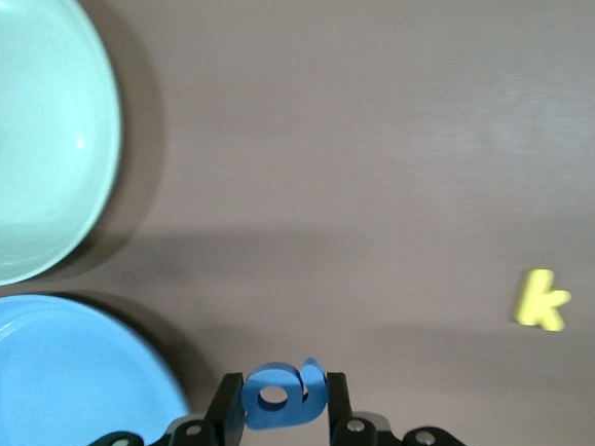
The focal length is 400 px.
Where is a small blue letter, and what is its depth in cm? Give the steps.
Location: (307, 404)
Endpoints: (242, 399), (326, 389)
Apparent size = sqrt((326 - 242)^2 + (399 - 389)^2) = 85 px
Real size: about 3.2 cm
Depth = focal length * real size / apparent size = 400 * 3.2 / 85 = 15.1 cm
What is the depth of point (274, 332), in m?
0.258
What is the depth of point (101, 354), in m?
0.270
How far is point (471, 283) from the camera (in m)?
0.239
